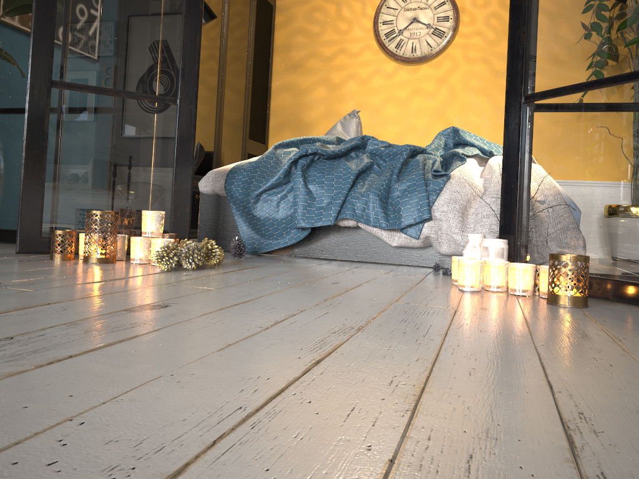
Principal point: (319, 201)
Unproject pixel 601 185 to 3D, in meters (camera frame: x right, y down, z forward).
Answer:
(0.84, -0.05, 1.65)

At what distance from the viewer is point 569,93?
5.80ft

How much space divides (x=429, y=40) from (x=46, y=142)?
136 inches

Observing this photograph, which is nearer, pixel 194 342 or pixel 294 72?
pixel 194 342

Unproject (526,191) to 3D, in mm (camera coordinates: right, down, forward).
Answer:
(714, -37, 1905)

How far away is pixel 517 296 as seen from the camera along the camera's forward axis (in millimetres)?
1661

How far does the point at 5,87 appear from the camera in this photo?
2.68 meters

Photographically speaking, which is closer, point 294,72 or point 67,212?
point 67,212

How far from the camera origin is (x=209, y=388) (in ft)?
2.15

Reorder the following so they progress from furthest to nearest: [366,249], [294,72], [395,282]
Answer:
[294,72] > [366,249] > [395,282]

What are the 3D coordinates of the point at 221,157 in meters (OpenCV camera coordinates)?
(-0.75, -0.34, 4.26)

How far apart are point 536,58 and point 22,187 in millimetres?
1905

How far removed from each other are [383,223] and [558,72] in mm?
966

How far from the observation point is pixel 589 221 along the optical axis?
1680mm

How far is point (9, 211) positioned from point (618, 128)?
259 centimetres

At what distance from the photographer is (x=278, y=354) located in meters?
0.83

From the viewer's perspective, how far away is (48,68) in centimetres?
208

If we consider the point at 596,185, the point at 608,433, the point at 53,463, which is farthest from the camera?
the point at 596,185

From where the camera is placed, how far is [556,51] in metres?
1.83

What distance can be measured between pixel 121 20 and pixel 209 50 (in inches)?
71.8

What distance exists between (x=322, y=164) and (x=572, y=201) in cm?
128

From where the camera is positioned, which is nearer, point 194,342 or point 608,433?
point 608,433

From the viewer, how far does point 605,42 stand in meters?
1.67
